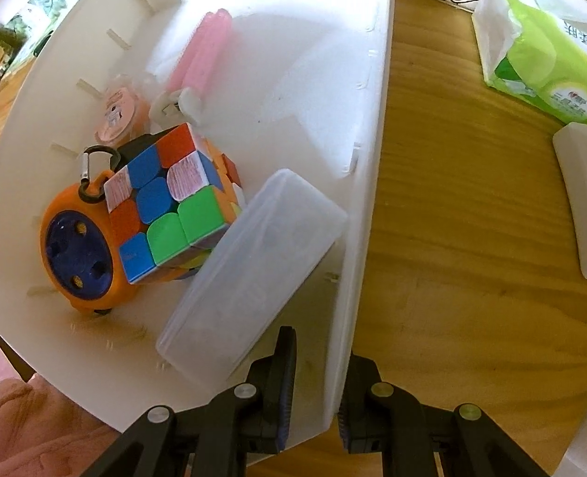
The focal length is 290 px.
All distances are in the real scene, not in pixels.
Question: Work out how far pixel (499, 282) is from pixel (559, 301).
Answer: About 0.062 meters, straight-line.

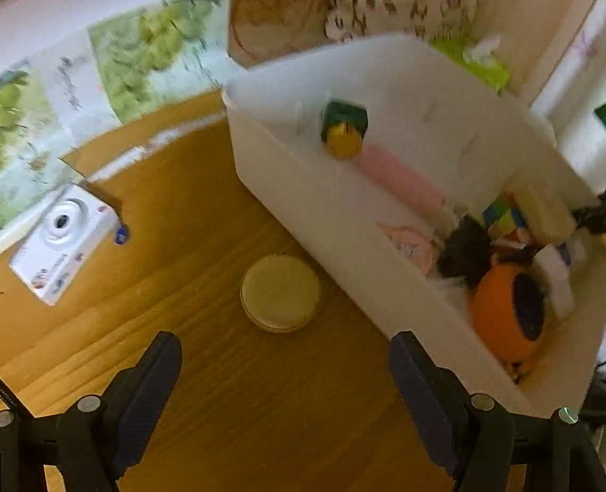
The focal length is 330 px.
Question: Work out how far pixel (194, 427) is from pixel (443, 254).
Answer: About 0.221 meters, straight-line.

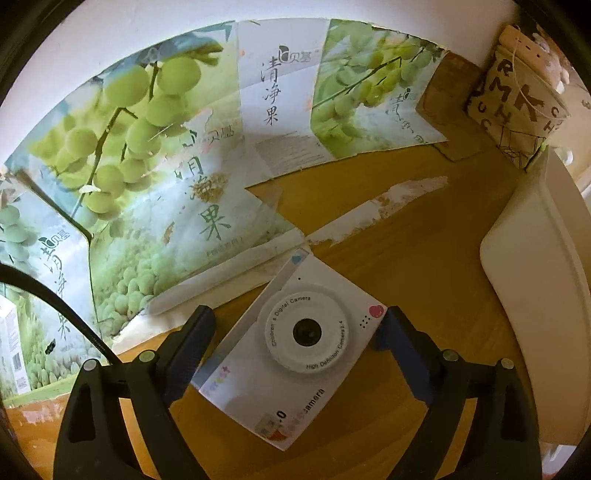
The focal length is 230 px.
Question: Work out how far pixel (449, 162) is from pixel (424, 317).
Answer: About 0.168 meters, straight-line.

